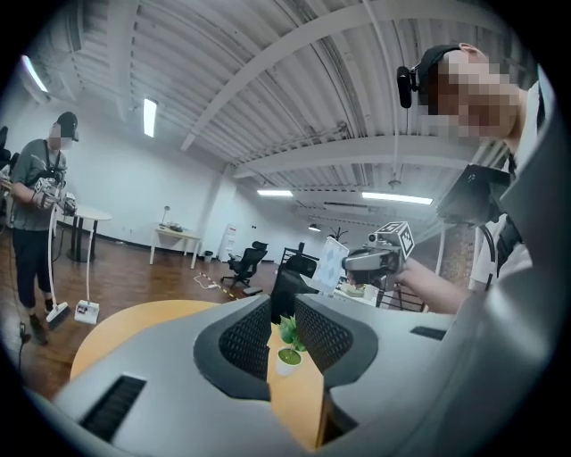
Which is closer to where the photo was taken from, the small potted plant at pixel [288, 349] or point [172, 133]?
the small potted plant at pixel [288, 349]
Compute the depth of point [209, 295] in camera coordinates. Use metres. A rough figure will do.
2.0m
Can you tell me which is farther away, point [320, 185] or point [375, 125]?
point [320, 185]
How much more distant than point [277, 319] is point [305, 162] (metres)? A rough figure will do.
1.0m
Measure how far the small potted plant at pixel [288, 349] and point [277, 319] are from each other. Use metres. A rough figure will do.
0.9m
Estimate the true distance between point [320, 185] and point [172, 133]. Use metres. A rough figure will do.
4.3m
